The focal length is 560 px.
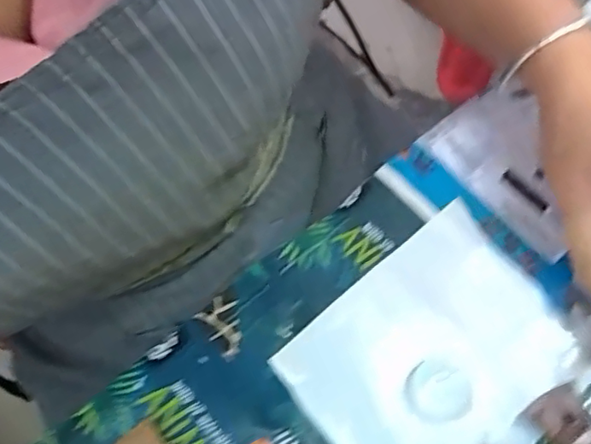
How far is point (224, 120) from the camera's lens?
0.841ft

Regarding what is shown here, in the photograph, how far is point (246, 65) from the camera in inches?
9.73

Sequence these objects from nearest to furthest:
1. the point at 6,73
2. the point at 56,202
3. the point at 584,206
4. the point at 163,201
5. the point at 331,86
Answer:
the point at 6,73
the point at 56,202
the point at 163,201
the point at 584,206
the point at 331,86

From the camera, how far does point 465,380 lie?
297 millimetres

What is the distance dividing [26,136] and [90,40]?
0.04 meters

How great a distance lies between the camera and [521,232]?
0.34 m

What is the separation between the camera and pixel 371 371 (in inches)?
12.11

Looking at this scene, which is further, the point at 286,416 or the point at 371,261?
the point at 371,261

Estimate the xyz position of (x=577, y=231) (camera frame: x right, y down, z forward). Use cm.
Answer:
(14.8, 0.5, 29.5)

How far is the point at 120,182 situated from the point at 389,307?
0.16 metres

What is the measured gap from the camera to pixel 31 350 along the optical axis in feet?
1.43

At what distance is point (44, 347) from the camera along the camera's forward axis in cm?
42.8

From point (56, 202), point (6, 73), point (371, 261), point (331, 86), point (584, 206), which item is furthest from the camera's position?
point (331, 86)

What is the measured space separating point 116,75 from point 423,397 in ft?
0.71

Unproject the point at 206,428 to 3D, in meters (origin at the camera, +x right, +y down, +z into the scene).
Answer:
(-0.047, 0.109, 0.300)

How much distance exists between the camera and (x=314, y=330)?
12.41 inches

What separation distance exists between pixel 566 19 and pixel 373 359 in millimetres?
217

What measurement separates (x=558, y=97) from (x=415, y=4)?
0.439 ft

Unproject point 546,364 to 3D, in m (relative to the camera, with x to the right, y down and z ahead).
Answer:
(0.134, 0.076, 0.301)

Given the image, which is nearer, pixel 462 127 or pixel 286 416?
pixel 286 416

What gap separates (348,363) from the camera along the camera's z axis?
12.19 inches

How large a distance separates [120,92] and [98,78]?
1.2cm
